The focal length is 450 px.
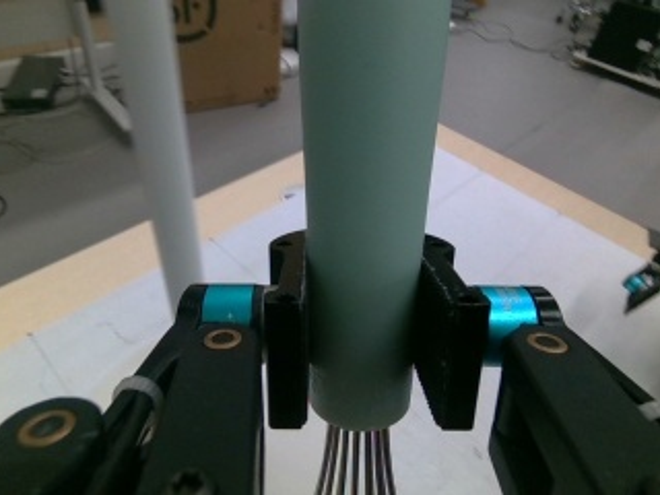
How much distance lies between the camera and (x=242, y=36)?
191.0cm

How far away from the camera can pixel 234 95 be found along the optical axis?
207.8 cm

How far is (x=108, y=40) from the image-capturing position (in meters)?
2.456

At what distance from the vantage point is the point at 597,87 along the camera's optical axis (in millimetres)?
2945

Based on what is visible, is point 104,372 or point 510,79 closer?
point 104,372

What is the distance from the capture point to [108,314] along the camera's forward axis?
1.368 feet

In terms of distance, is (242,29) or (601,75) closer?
(242,29)

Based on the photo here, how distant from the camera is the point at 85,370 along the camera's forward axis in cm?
37.4

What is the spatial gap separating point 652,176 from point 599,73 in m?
1.313

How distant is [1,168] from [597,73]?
3.543m

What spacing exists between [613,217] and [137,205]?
1.359m

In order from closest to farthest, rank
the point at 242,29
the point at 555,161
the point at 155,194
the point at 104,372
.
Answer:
the point at 155,194
the point at 104,372
the point at 242,29
the point at 555,161

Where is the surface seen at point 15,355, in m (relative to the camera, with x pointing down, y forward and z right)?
(0.093, 0.373, -0.271)

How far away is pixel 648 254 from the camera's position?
0.618 meters

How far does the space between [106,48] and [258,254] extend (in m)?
2.464

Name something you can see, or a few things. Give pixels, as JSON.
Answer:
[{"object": "mint-green handle", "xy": [370, 186]}]

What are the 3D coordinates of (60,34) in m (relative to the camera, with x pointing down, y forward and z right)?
(-0.837, 1.702, -1.056)

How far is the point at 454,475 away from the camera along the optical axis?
35.7 centimetres
